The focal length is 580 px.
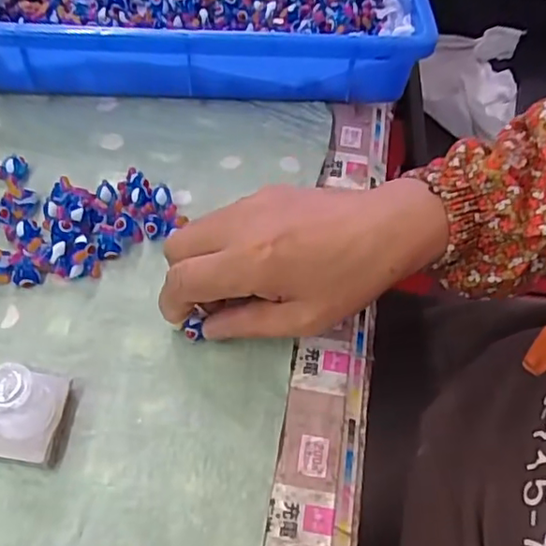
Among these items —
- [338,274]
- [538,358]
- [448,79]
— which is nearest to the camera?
[338,274]

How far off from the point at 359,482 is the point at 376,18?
1.284ft

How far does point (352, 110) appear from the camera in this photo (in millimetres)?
496

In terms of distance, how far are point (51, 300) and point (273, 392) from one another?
0.503 ft

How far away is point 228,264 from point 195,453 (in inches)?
4.18

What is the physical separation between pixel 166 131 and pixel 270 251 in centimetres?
20.4

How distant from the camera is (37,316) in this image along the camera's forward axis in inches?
14.03

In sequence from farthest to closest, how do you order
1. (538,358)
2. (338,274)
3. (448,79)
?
(448,79)
(538,358)
(338,274)

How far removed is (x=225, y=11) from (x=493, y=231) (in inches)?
12.25

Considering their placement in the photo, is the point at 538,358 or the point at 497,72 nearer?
the point at 538,358

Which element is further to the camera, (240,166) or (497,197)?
(240,166)

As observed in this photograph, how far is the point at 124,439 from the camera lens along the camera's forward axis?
1.028ft

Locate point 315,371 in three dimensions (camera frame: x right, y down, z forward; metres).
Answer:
(0.025, 0.061, 0.350)

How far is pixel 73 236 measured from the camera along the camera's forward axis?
0.376m

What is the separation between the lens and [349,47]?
1.419ft

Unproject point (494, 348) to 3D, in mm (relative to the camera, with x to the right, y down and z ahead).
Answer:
(169, 60, 450)

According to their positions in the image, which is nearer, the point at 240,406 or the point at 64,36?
the point at 240,406

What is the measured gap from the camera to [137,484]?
300 millimetres

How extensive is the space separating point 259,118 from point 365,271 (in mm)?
210

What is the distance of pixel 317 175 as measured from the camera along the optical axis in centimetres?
44.4

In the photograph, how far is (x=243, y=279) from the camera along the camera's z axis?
0.985ft

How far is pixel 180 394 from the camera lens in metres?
0.331

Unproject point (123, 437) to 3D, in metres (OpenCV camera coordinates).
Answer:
(-0.084, 0.093, 0.314)
